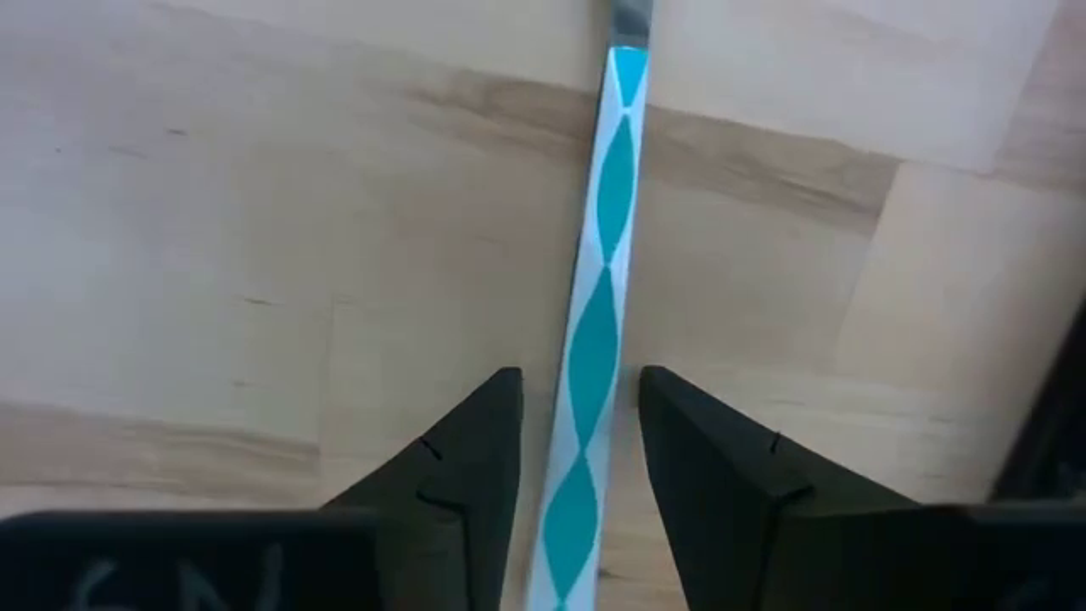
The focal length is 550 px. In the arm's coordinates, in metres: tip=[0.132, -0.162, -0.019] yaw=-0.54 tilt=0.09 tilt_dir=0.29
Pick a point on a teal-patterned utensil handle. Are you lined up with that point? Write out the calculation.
Teal-patterned utensil handle: at (598, 323)
Where the gripper would land: (595, 398)
Gap right in the image ≈ -0.002 m
Gap up in the image ≈ 0.019 m
Image right, in the arm's axes = (cos(yaw), sin(yaw)) = (cos(-0.54), sin(-0.54)) = (0.858, -0.514)
Image up, in the arm's axes = (-sin(yaw), cos(yaw)) = (0.514, 0.858)
Move = gap right * image right + gap up * image up = -0.002 * (0.858, -0.514) + 0.019 * (0.514, 0.858) = (0.008, 0.017) m
Target = tip + move = (0.132, -0.162) + (0.008, 0.017) = (0.140, -0.145) m
Length of the move = sqrt(0.008^2 + 0.017^2) = 0.019 m
Lined up (within 0.02 m)? 0.019 < 0.02, so yes
